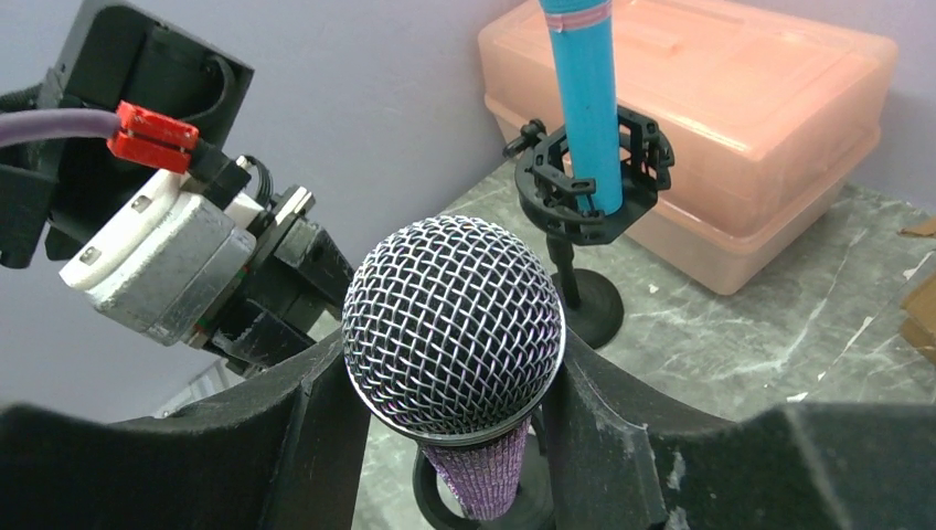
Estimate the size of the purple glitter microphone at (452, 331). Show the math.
True size ~ 5.1 cm
Edge pixels: (377, 247), (529, 418)
Size in the image = sqrt((529 - 377)**2 + (418 - 247)**2) = 229 px
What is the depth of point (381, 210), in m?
0.705
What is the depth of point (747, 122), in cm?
39.2
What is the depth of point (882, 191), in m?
0.557
